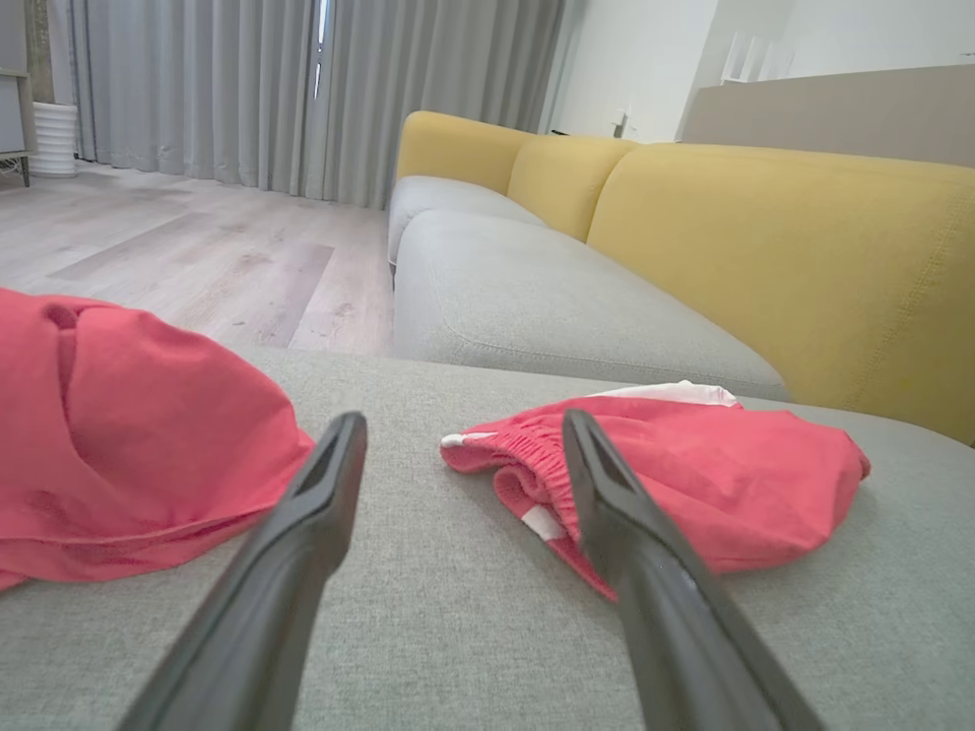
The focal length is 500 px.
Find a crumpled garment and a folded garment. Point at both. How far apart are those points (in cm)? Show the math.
Crumpled garment: at (15, 425), depth: about 15.8 cm
Folded garment: at (704, 477), depth: about 25.9 cm
Gap across the image: about 27.6 cm
Depth gap = 25.9 - 15.8 = 10.1 cm
Distance = sqrt(gap across the image^2 + depth gap^2) = sqrt(27.6^2 + 10.1^2) = 29.4 cm
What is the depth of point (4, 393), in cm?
15.5
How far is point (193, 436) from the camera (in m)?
0.199
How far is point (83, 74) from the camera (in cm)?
290.2
